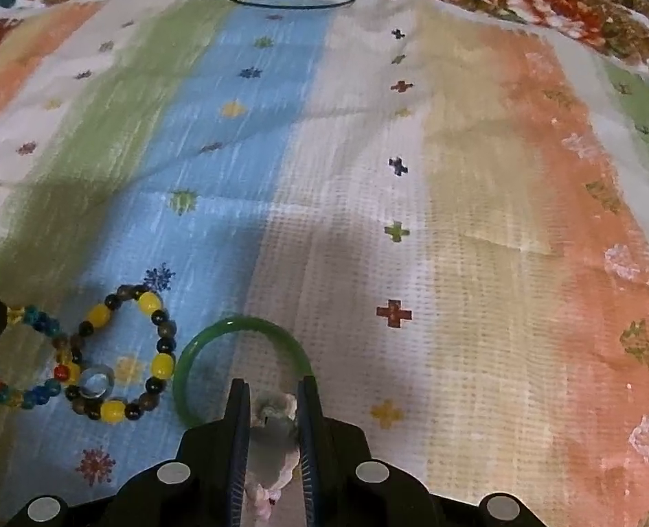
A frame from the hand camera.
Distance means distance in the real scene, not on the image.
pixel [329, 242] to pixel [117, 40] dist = 38.8 cm
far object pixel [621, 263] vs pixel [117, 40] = pixel [117, 40]
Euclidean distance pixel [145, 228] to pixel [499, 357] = 23.6 cm
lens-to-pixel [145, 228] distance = 26.3 cm
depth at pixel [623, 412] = 21.1 cm
